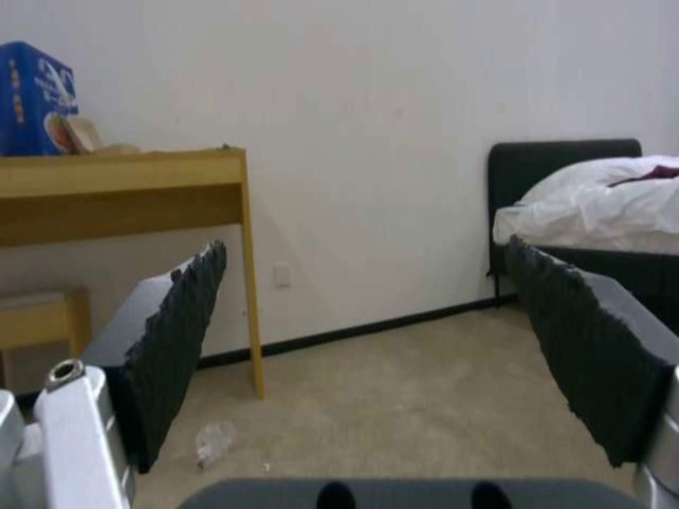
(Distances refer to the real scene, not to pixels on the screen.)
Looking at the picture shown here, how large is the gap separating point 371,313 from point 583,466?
1.237 m

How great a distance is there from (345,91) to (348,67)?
102mm

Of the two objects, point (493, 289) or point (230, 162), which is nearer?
point (230, 162)

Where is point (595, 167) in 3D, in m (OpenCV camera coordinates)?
(1.477, -0.371, 2.011)

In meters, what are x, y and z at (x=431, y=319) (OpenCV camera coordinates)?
(0.558, 0.314, 2.161)

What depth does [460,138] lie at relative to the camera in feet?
7.185

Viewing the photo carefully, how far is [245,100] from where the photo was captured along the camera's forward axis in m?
1.792

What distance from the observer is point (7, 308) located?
4.481 ft

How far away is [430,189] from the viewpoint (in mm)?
2137

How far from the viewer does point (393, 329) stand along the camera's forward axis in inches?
82.42

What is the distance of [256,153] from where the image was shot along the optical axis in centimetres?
182.9

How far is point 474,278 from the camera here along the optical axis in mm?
2236

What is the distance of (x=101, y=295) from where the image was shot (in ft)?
5.488

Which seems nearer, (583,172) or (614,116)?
(583,172)

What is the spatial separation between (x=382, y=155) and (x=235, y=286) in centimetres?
100.9

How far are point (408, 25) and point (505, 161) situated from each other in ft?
2.965

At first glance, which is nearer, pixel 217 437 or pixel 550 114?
pixel 217 437

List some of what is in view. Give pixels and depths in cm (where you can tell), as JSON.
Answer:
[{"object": "blue box", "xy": [32, 100], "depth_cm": 123.9}, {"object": "clear plastic scrap", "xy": [215, 441]}]
